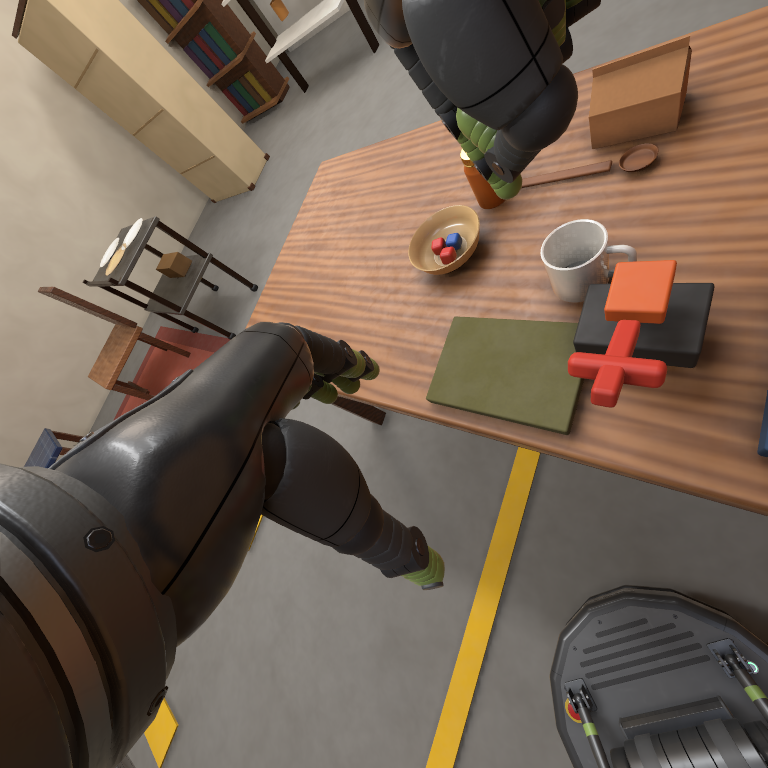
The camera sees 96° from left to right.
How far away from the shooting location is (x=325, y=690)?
56.75 inches

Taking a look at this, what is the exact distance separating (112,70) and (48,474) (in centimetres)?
444.7

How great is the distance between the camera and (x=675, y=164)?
1.906ft

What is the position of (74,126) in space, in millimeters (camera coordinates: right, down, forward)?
(-3149, -2620, 3526)

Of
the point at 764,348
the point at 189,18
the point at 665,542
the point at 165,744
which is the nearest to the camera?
the point at 764,348

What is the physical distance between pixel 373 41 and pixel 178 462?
4.540 m

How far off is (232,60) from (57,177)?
2305 millimetres

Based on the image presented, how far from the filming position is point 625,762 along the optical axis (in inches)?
27.65

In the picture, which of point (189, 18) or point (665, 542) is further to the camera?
point (189, 18)

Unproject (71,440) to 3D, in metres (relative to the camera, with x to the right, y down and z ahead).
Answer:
(-3.199, 0.578, 3.547)

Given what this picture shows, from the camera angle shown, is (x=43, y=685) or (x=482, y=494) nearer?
(x=43, y=685)

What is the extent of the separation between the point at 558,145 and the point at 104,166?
490.7 centimetres

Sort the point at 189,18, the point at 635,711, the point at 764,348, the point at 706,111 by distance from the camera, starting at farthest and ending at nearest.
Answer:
1. the point at 189,18
2. the point at 635,711
3. the point at 706,111
4. the point at 764,348

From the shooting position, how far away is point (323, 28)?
14.427ft

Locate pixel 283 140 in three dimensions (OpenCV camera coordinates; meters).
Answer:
(-1.112, -2.694, 3.834)

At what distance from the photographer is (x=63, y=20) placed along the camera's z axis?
8.501ft

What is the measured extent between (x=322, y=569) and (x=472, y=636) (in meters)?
0.748

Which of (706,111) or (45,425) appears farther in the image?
(45,425)

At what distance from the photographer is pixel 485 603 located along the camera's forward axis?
1.218 m

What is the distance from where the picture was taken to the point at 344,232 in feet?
3.472

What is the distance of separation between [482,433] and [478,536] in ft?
2.895

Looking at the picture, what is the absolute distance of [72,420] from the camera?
3.905m

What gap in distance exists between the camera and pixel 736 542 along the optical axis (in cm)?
95.2
